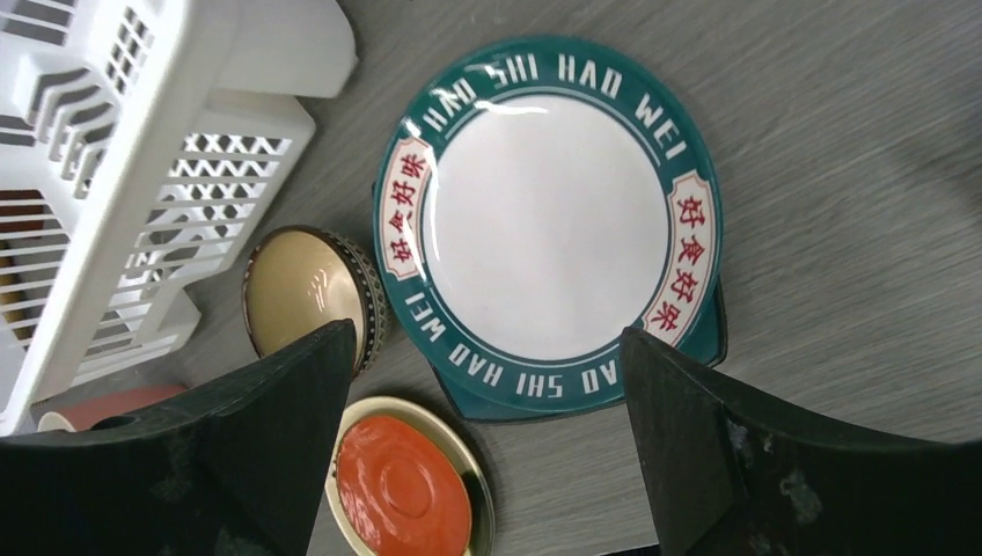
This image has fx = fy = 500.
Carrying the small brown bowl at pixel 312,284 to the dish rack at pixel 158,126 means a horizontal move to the left in the frame.
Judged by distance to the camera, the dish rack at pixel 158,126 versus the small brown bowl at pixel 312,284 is closer.
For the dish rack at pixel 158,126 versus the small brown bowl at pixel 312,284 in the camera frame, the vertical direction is up.
